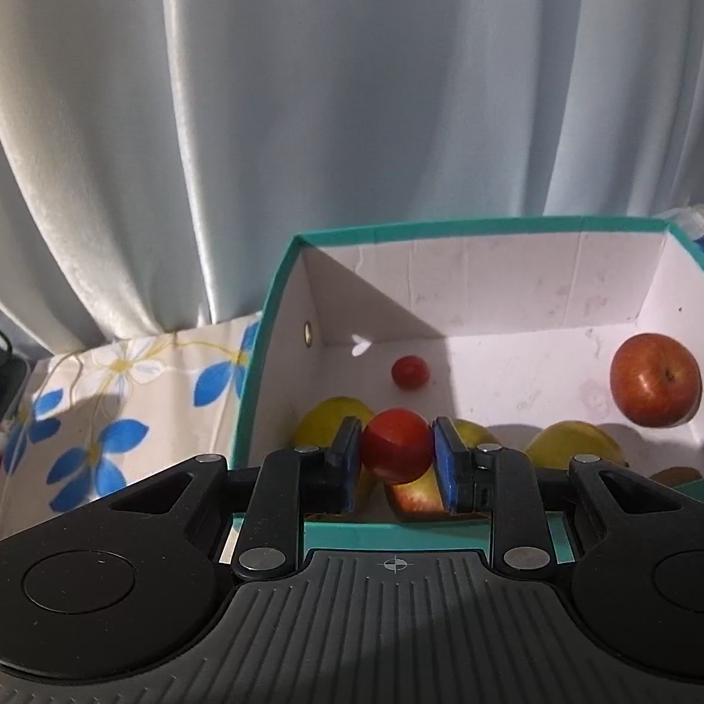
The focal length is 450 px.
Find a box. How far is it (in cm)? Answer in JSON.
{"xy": [517, 312], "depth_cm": 35.0}
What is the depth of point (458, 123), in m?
0.362
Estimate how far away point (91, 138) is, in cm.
25.2
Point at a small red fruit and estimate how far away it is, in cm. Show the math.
Location: (410, 372)
Edges: (392, 378), (428, 367)
Span in pixels = sqrt((428 - 392)^2 + (378 - 367)^2) = 38 px
True span ≈ 2.7 cm
Depth = focal length * true span / span in pixels = 450 * 2.7 / 38 = 32.0 cm
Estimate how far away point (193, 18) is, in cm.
21.8
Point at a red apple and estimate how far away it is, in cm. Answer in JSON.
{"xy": [654, 374], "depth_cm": 25.8}
